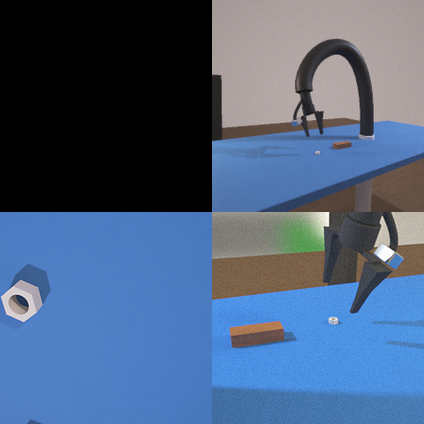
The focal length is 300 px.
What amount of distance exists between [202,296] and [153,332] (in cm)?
2.6

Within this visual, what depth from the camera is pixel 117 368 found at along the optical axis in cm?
15.3

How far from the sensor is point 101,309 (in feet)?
0.454

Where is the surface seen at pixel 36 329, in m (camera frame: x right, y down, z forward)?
(-0.036, 0.006, 0.150)

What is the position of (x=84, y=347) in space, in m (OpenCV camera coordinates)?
(-0.011, 0.015, 0.150)

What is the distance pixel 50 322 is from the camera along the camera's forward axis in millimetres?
147

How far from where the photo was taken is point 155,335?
0.140 meters

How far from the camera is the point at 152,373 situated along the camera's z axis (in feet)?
0.494

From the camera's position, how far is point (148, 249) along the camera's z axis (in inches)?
4.80

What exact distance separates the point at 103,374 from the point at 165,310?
48 mm

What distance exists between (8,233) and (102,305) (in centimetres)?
5.3

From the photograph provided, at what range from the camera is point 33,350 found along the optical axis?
0.516 ft

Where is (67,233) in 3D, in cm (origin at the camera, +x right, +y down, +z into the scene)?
(-1.6, -3.5, 12.4)

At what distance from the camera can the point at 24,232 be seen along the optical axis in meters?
0.126

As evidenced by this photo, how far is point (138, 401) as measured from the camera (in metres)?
0.161

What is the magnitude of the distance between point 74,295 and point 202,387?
0.075 m
